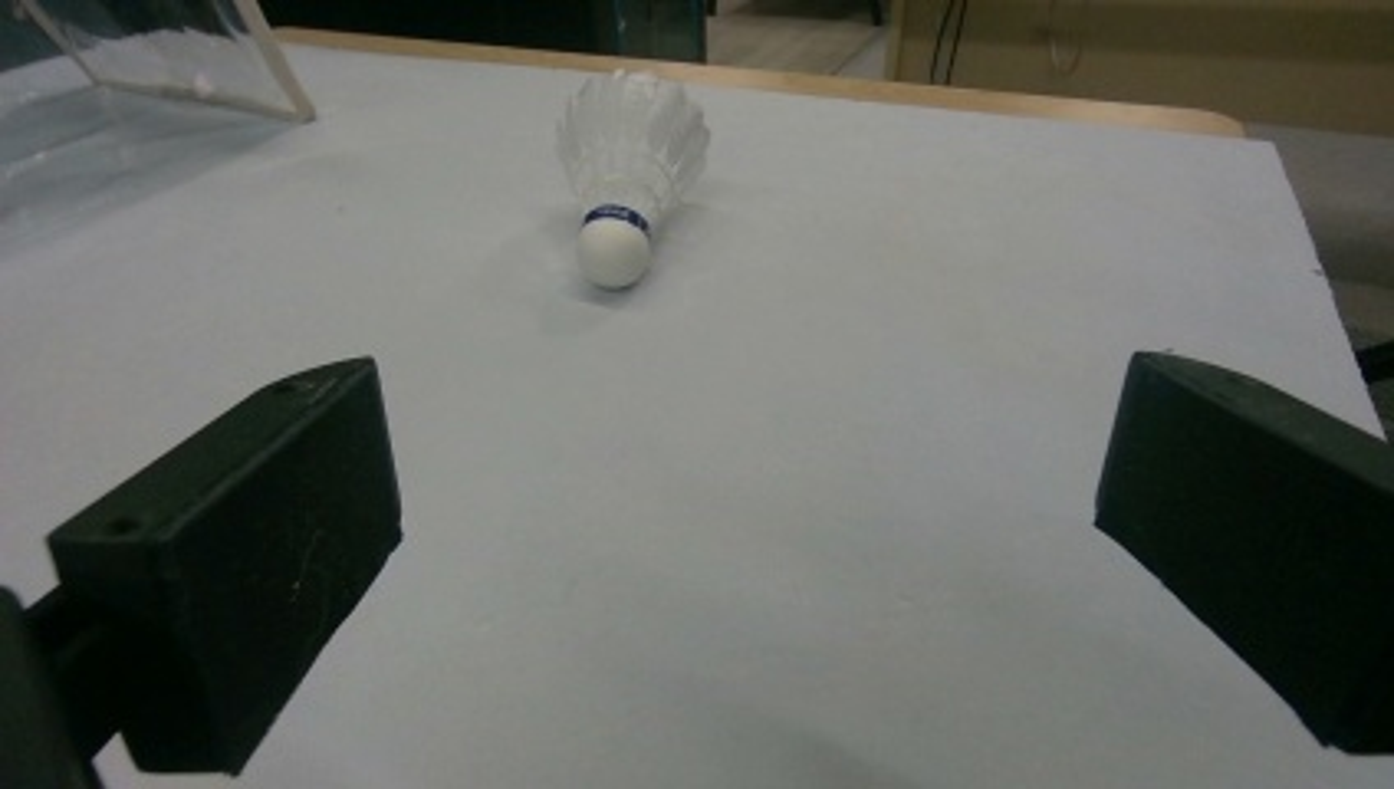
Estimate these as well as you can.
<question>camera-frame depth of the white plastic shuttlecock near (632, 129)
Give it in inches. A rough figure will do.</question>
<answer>It's 11 in away.</answer>
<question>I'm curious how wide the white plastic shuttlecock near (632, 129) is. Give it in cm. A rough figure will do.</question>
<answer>Around 5 cm across.</answer>
